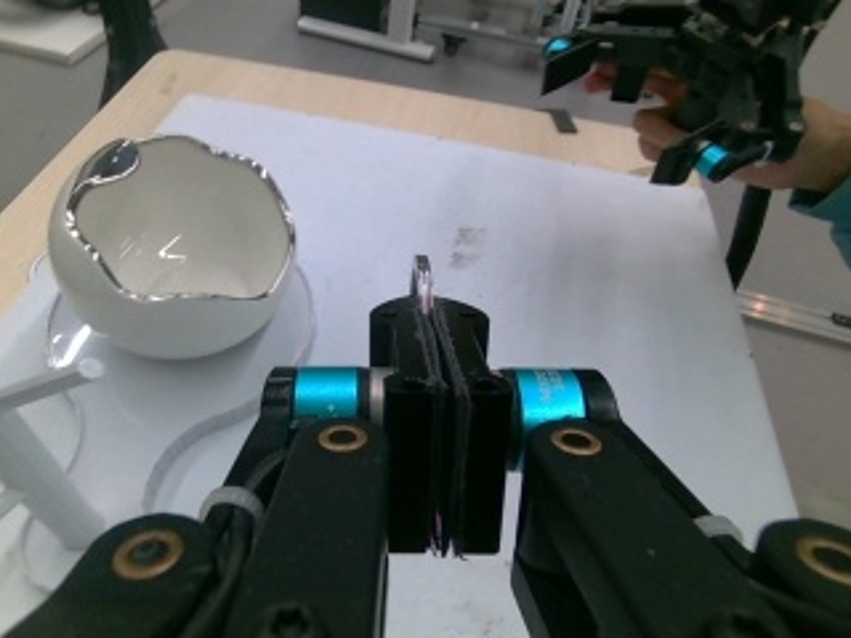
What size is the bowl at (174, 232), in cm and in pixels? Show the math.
Physical size ~ 12.9 cm
Edge pixels: (49, 247), (293, 247)
Size in pixels = 293 - 49 = 244 px
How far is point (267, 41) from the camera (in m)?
2.006
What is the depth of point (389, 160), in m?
0.518
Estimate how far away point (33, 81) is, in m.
1.721
